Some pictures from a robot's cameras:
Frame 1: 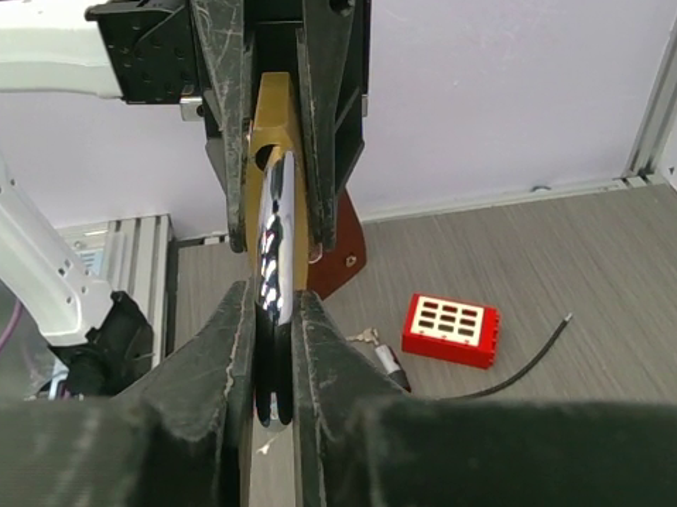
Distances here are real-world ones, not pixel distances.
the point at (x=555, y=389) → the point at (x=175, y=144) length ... 56.1 centimetres
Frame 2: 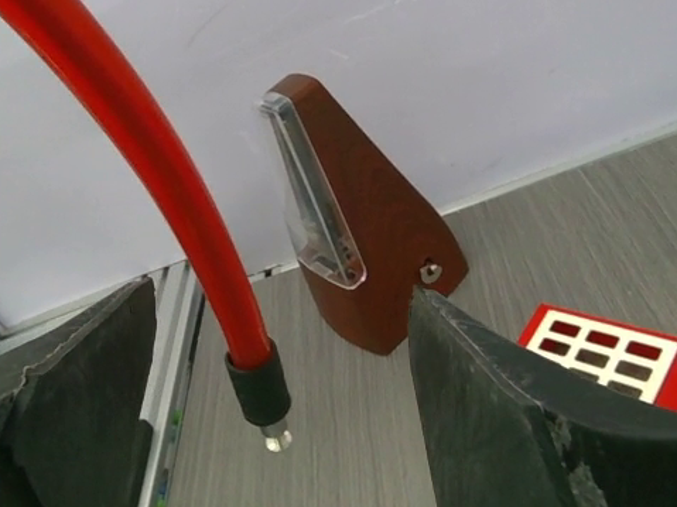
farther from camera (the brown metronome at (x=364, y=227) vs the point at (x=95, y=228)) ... the point at (x=95, y=228)
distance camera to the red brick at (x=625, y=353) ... 35.1 centimetres
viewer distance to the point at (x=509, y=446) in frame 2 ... 8.4 centimetres
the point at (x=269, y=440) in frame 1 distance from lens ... 12.7 centimetres
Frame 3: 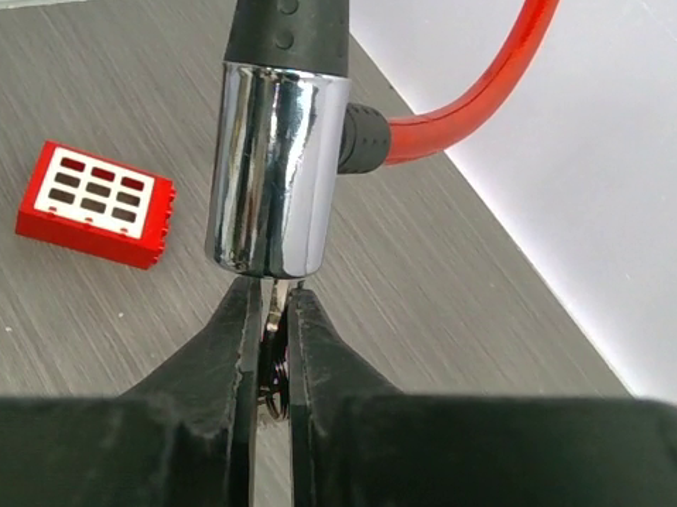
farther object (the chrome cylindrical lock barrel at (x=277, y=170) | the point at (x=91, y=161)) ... the point at (x=91, y=161)
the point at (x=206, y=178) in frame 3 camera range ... 51.5 centimetres
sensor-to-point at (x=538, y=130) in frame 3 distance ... 63.8 centimetres
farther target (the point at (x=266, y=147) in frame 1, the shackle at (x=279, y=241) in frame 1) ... the point at (x=266, y=147) in frame 1
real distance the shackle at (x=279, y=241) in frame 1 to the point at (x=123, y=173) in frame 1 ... 76.5 centimetres
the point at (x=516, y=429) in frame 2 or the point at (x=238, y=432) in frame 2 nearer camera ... the point at (x=516, y=429) in frame 2
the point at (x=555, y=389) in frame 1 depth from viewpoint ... 68.2 centimetres
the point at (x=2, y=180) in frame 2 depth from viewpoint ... 59.7 centimetres
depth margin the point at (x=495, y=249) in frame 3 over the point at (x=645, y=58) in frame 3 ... 10.8 centimetres
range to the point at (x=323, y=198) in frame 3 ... 11.8 centimetres
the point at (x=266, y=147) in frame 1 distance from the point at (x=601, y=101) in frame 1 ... 84.0 centimetres
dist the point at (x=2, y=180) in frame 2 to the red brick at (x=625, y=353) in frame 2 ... 57.4 centimetres
